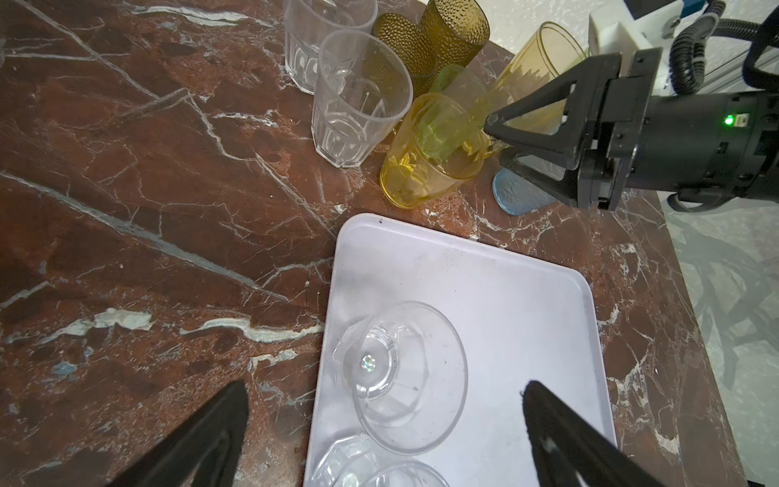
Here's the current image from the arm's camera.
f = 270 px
is the gripper right of the tray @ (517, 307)
no
If the end effector travels 50cm straight along where it's pointed, does it stop short of the tray?
no
